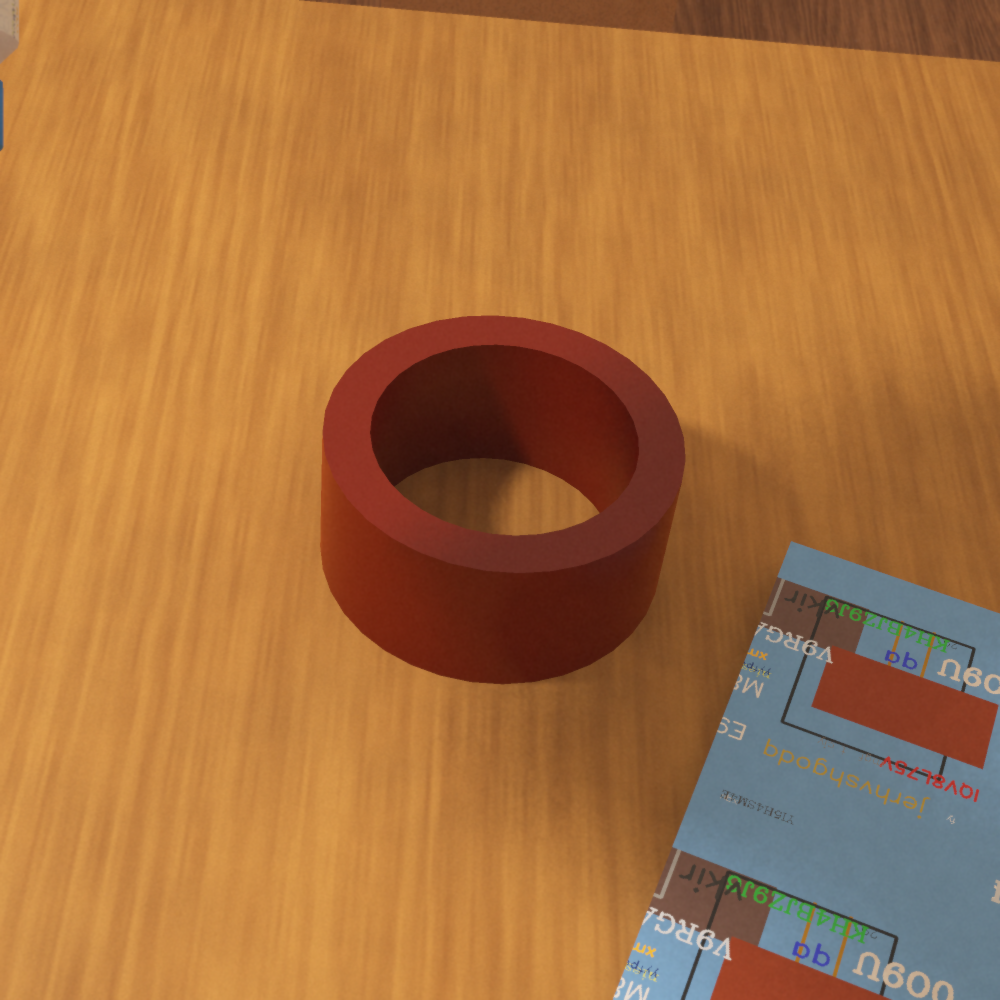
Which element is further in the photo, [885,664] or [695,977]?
[885,664]

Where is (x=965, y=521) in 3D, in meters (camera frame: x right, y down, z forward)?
(0.147, 0.007, 0.546)

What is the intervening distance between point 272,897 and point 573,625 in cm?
10.9

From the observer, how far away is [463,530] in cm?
46.0

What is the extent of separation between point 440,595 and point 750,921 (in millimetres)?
116

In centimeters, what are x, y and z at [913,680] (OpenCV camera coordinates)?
(11.6, 5.1, 48.4)

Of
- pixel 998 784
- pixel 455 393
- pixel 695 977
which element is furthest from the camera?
pixel 455 393

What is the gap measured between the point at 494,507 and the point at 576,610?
0.073 meters

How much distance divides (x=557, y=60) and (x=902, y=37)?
5.375 ft

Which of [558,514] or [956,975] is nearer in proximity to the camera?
[956,975]

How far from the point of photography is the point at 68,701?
46.9cm

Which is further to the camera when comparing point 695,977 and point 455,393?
point 455,393

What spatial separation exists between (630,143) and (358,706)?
0.954 feet

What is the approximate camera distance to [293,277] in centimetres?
59.9

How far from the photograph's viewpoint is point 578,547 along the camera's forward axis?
459mm

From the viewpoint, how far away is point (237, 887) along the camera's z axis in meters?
0.435

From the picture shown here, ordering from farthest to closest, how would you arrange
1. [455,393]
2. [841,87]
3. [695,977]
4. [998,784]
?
[841,87] → [455,393] → [998,784] → [695,977]

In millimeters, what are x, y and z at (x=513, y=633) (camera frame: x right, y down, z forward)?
(4, 36, 470)

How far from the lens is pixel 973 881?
1.444 ft

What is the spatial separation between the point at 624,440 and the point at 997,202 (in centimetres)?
24.5

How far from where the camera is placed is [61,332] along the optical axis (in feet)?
1.868

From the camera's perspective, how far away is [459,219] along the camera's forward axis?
62.9 cm

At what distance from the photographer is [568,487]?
54.1 cm
